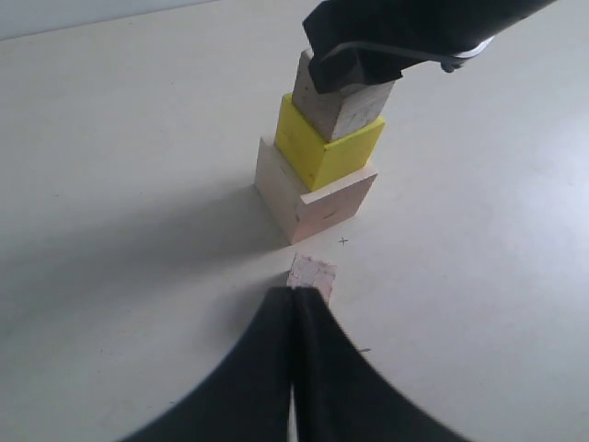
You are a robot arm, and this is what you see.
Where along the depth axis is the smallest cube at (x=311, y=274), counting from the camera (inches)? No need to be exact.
15in
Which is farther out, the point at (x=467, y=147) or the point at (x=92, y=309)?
the point at (x=467, y=147)
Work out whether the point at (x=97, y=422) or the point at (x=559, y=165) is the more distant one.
the point at (x=559, y=165)
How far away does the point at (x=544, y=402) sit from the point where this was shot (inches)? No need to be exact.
16in
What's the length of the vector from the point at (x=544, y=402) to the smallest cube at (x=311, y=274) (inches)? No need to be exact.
9in
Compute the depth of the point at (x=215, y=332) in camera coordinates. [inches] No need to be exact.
15in
